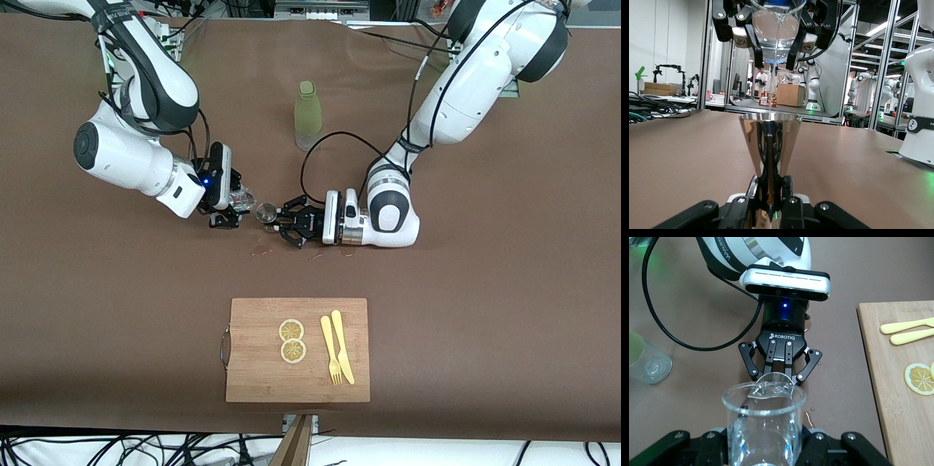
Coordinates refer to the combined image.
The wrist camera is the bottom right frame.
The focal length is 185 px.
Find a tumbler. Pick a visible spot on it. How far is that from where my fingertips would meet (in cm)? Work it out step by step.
Where the fingertips would meet: at (770, 419), depth ≈ 16.4 cm
Tumbler: at (763, 427), depth ≈ 11.5 cm
Ahead = object depth - fingertip depth = 11.5 - 16.4 = -4.9 cm
Right of the fingertips ≈ -0.1 cm
Down from the fingertips ≈ -1.3 cm
Straight-line distance = sqrt(ahead^2 + right^2 + down^2) = sqrt((-4.9)^2 + (-0.1)^2 + (-1.3)^2) = 5.1 cm
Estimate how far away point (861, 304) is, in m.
0.41
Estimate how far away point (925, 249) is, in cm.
50.1
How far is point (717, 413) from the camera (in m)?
0.35
